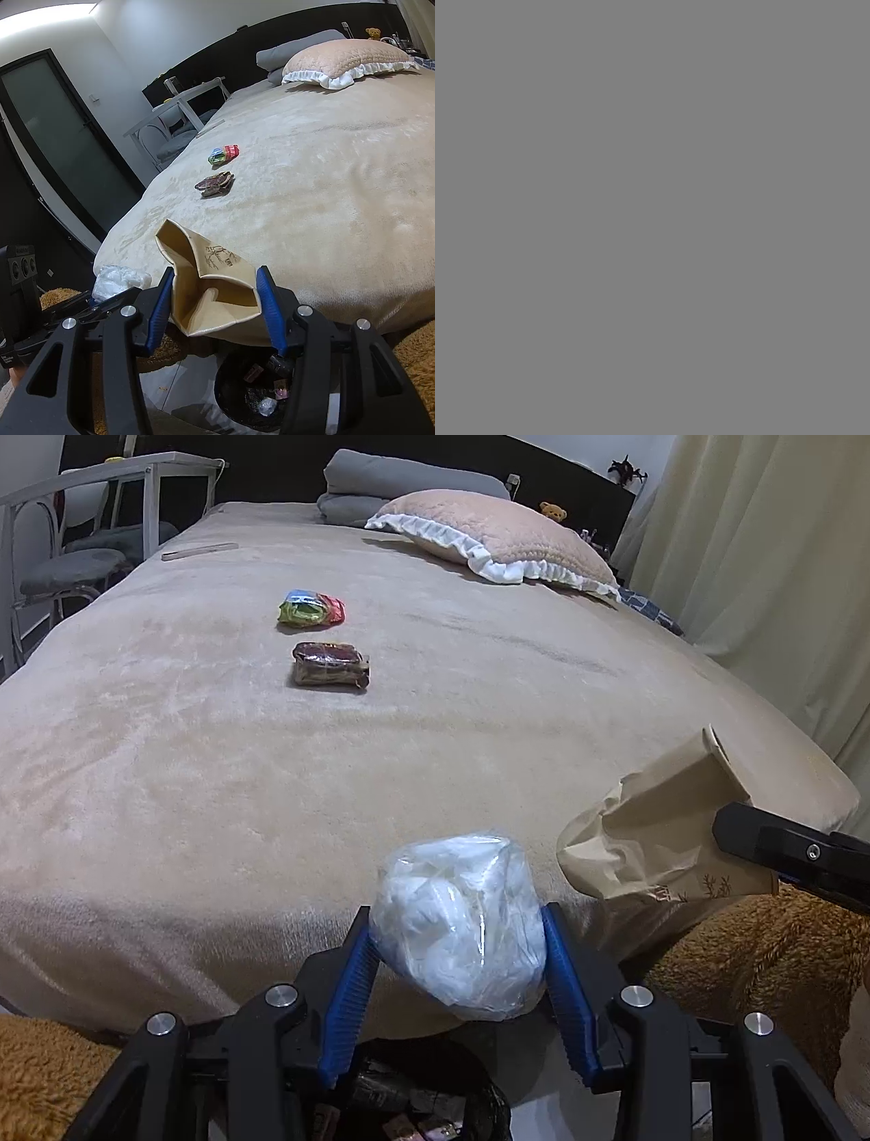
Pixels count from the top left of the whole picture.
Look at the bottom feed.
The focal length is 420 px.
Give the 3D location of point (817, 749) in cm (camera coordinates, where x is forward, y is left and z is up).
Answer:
(72.3, -93.5, 11.5)

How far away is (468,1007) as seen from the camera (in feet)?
0.264

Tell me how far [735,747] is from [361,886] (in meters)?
0.537

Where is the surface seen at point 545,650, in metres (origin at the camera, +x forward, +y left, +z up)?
(0.488, -0.132, 0.169)

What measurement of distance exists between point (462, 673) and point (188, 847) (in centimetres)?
28.4

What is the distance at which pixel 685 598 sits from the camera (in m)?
1.622

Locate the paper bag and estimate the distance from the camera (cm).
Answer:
(660, 836), 14.4 cm

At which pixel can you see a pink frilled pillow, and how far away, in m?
(495, 535), 0.715 m

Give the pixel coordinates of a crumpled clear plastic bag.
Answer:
(460,917)

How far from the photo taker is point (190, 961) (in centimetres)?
15.7

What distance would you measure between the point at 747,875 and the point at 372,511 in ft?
4.651

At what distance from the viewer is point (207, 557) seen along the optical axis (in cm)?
56.8

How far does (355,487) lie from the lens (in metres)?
1.111

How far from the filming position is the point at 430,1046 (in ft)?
1.543

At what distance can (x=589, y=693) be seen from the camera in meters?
0.429

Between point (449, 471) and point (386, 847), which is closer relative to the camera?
point (386, 847)

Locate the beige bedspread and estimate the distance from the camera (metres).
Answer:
[186, 768], 0.204 metres

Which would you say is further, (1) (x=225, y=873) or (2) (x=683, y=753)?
(1) (x=225, y=873)

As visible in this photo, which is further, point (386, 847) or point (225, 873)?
point (386, 847)

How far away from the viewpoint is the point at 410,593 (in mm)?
541

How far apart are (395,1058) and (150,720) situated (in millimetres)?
482

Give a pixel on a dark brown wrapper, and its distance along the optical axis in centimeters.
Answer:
(330,666), 29.0 centimeters
